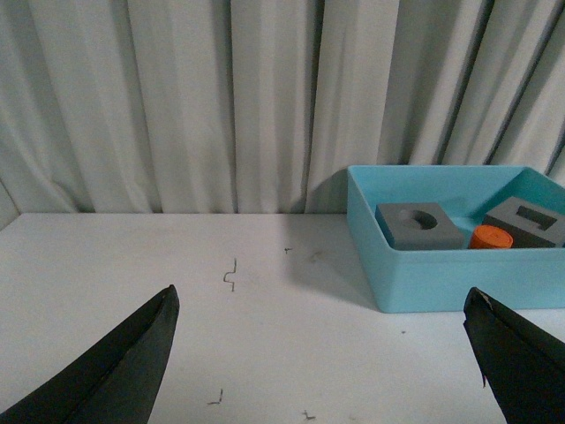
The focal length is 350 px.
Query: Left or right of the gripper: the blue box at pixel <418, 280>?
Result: right
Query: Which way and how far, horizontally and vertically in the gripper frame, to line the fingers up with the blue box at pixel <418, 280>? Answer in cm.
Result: 14.9 right, 19.7 down
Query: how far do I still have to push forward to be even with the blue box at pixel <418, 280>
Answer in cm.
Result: 23.7
